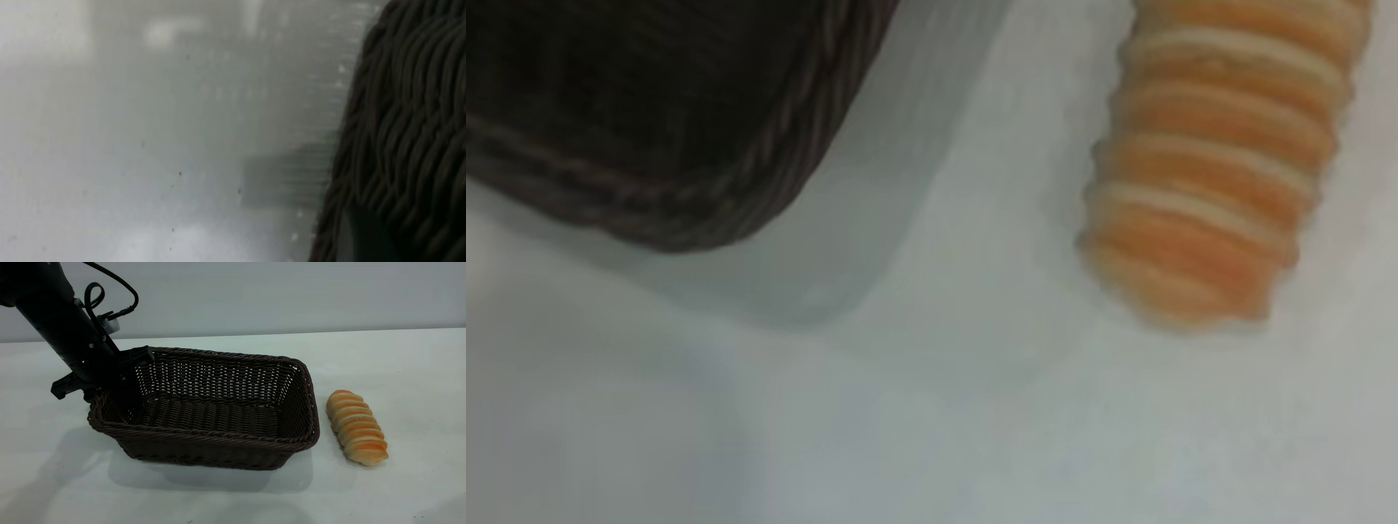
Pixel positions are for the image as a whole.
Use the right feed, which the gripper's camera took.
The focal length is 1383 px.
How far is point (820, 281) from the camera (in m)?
0.426
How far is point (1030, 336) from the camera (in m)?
0.410
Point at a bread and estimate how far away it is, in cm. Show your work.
Pixel: (1246, 57)
Edges: (1126, 39), (1352, 102)
Size in pixels = √((1352 - 1126)² + (102 - 39)²) = 235 px
Real size ≈ 6.4 cm
Distance from the camera = focal length × real size / size in pixels = 1383 × 6.4 / 235 = 37.7 cm
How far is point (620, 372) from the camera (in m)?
0.432
